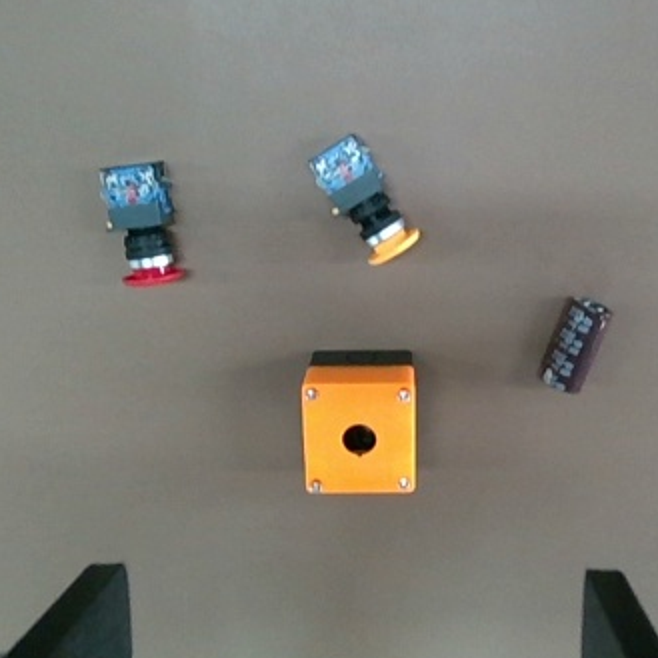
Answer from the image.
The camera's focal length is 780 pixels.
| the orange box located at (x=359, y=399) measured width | 7.2 centimeters. |
